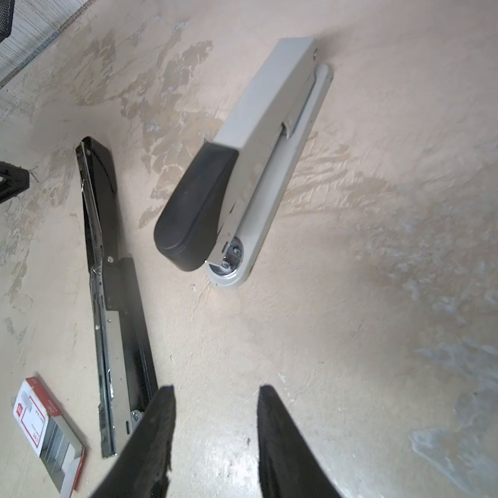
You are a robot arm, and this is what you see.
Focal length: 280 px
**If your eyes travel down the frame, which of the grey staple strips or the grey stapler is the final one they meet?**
The grey staple strips

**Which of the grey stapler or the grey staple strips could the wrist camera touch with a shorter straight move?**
The grey stapler

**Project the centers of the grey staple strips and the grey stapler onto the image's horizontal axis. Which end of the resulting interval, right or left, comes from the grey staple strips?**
Left

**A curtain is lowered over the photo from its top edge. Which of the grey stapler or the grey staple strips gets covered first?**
The grey stapler

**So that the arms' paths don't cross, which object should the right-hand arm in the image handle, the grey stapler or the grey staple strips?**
The grey stapler

